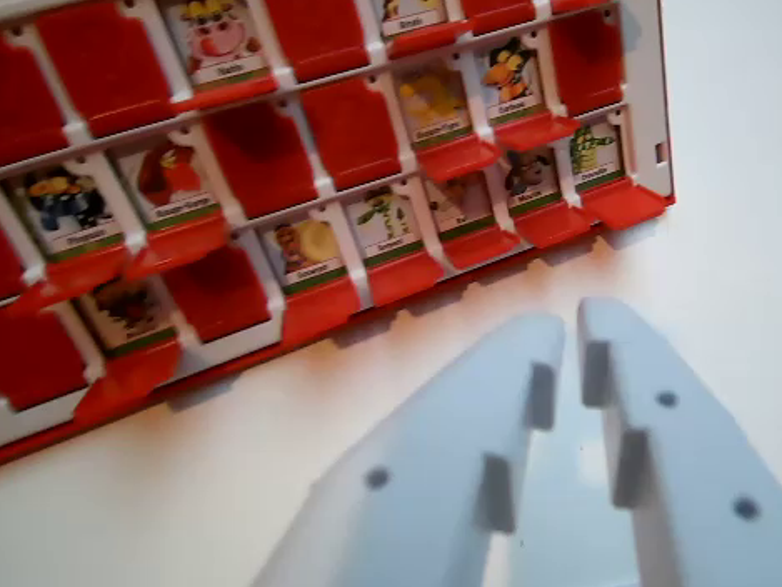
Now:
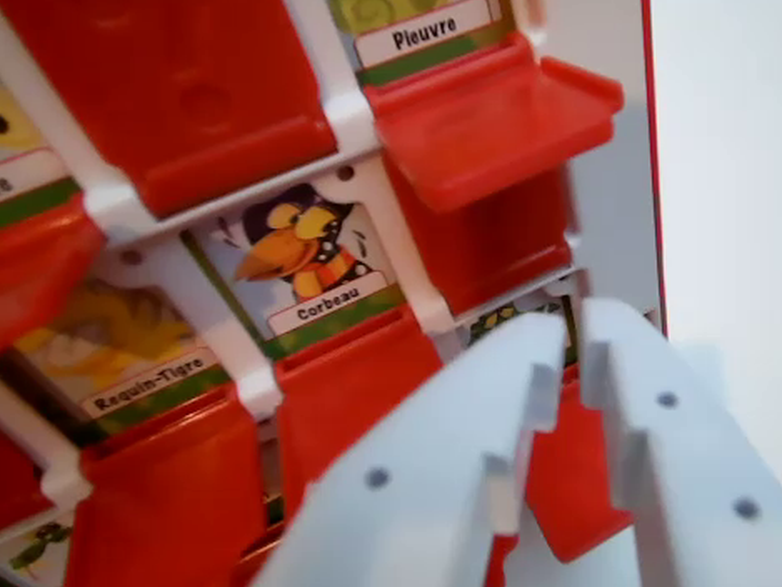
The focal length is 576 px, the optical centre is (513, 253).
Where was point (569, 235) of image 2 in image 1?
[621, 83]
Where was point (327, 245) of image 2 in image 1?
[516, 75]
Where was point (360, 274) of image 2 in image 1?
[527, 94]
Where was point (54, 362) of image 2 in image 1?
[410, 105]
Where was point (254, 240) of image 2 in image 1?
[491, 66]
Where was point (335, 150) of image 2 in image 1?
[533, 18]
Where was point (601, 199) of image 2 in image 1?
[637, 66]
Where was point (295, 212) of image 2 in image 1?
[508, 55]
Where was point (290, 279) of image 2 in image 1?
[500, 89]
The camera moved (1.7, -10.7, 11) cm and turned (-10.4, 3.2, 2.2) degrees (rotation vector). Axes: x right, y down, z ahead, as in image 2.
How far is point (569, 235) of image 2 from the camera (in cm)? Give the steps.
Same point in image 1: (621, 83)
Lens distortion: small
Without the rotation = (621, 83) rotated by (10.4, -3.2, -2.2) degrees = (586, -40)
Disparity in y = -40 − 235 = -275 px
Pixels from centre = -40 − 253 = -293 px
Depth = (focal length × move down − pixels from centre × move ahead) ÷ disparity = (576 × (-10.7) − (-293) × 11) ÷ (-275) = (-6163.2 − (-3223)) ÷ (-275) = -2940.2 ÷ (-275) = 10.7 cm
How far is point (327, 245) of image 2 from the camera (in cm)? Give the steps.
Same point in image 1: (516, 75)
Lens distortion: small
Without the rotation = (516, 75) rotated by (10.4, -3.2, -2.2) degrees = (473, -48)
Disparity in y = -48 − 245 = -293 px
Pixels from centre = -48 − 253 = -301 px
Depth = (focal length × move down − pixels from centre × move ahead) ÷ disparity = (576 × (-10.7) − (-301) × 11) ÷ (-293) = (-6163.2 − (-3311)) ÷ (-293) = -2852.2 ÷ (-293) = 9.7 cm
